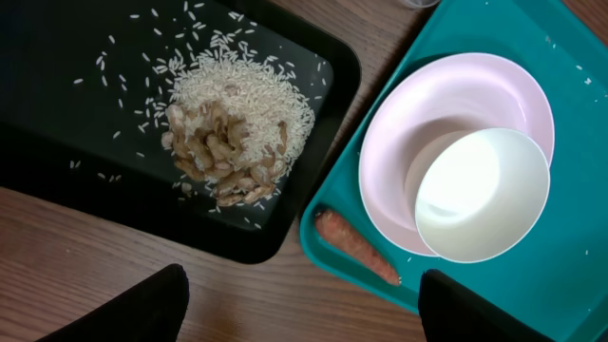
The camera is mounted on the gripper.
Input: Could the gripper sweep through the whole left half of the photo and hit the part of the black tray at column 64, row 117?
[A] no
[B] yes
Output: [B]
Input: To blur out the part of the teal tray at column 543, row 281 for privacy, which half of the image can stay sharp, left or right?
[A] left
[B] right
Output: [A]
